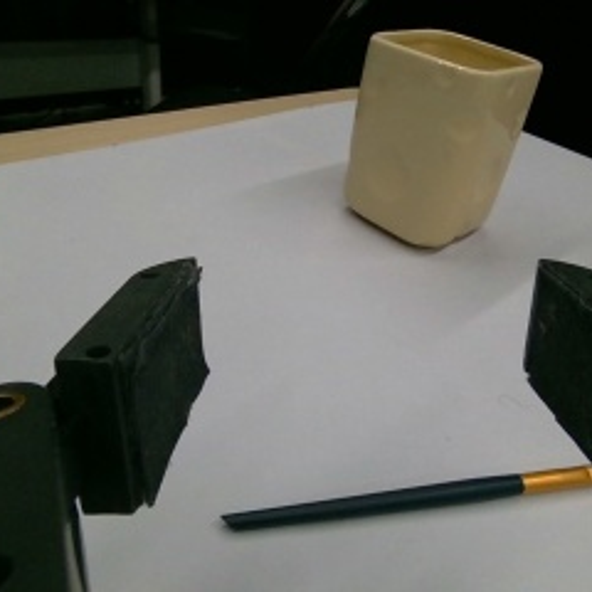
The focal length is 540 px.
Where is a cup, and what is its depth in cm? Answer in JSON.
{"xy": [447, 90], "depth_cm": 27.3}
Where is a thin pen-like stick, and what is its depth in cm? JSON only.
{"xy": [487, 487], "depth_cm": 19.1}
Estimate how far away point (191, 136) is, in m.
0.43
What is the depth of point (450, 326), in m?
0.28
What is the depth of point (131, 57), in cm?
158.1
